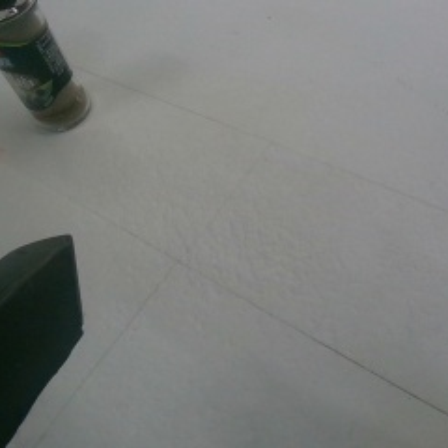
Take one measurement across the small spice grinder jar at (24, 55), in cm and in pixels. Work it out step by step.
Actual span ≈ 3.5 cm
Opposite edges: (2, 72), (51, 35)
Span in the image = √((51 − 2)² + (72 − 35)²) = 61 px
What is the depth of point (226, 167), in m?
0.237
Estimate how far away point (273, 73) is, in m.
0.279
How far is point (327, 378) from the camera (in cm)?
16.9
